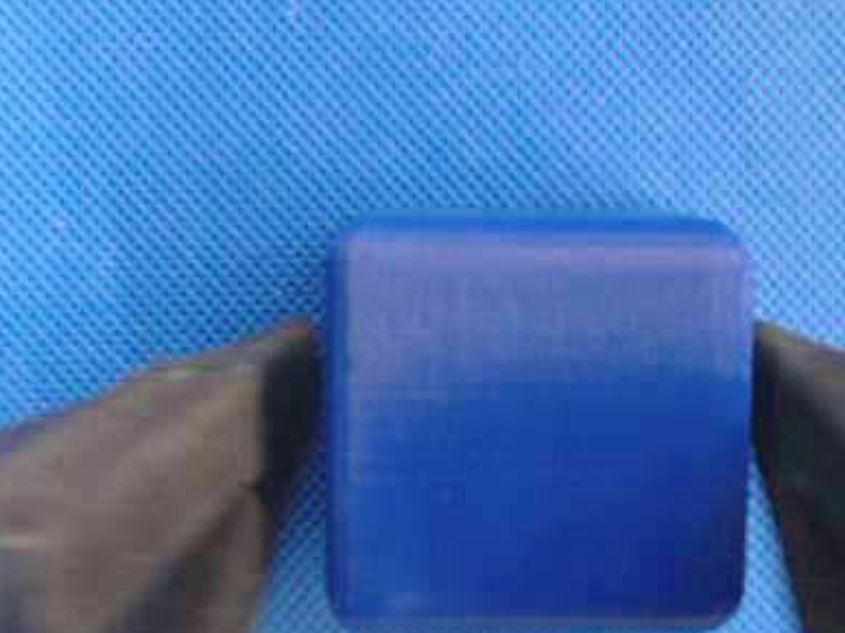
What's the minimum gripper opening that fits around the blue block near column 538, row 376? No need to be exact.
4 cm, roughly.
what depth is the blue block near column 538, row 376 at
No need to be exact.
About 13 cm from the camera.
